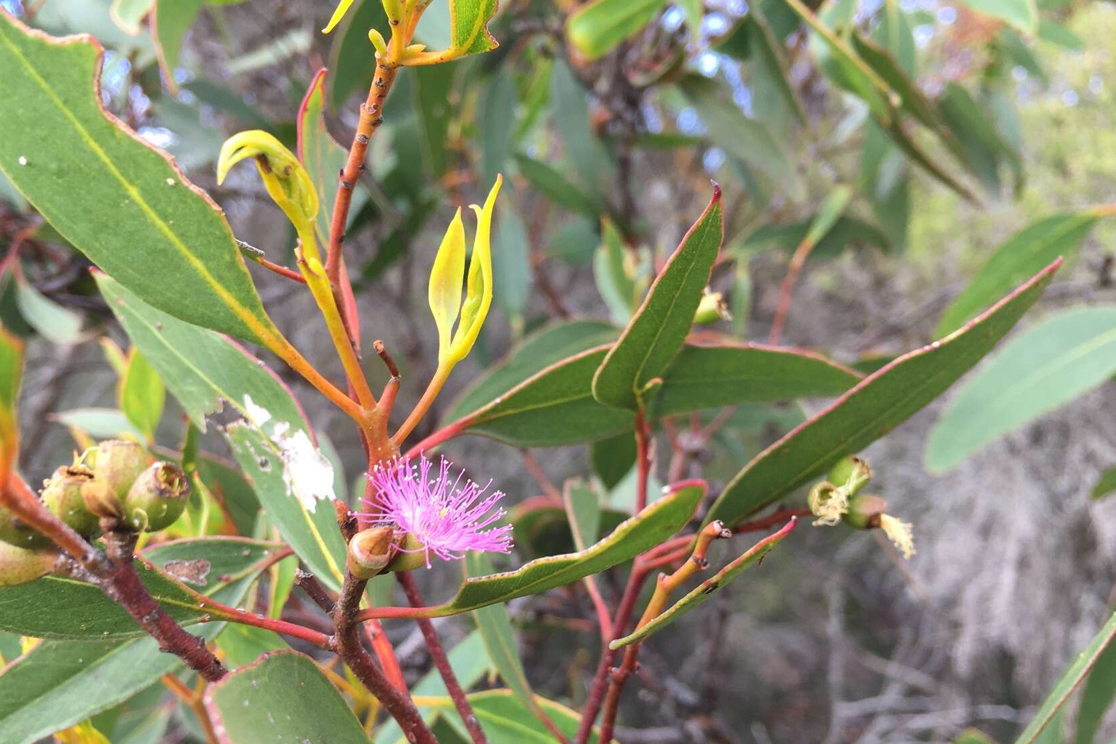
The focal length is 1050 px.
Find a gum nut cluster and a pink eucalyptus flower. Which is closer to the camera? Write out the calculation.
Gum nut cluster: at (78, 504), depth: about 14.1 cm
Pink eucalyptus flower: at (437, 509), depth: about 16.3 cm
Depths: 14.1 < 16.3
Answer: gum nut cluster
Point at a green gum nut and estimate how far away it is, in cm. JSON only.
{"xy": [8, 564], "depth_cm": 13.4}
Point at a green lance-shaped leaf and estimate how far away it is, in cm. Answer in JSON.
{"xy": [17, 716], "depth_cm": 19.0}
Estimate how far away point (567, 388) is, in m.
0.206
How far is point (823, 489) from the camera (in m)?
0.190
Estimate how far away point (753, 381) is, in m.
0.213
